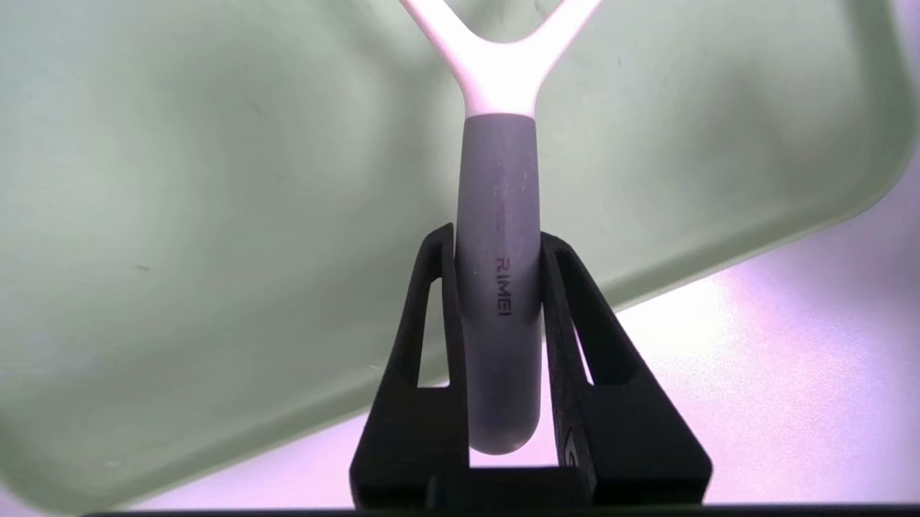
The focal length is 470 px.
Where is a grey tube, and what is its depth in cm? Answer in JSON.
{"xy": [499, 192], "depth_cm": 12.0}
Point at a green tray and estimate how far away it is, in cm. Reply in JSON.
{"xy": [231, 130], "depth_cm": 17.5}
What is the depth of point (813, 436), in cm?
19.7
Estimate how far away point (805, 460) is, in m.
0.199
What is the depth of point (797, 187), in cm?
17.8
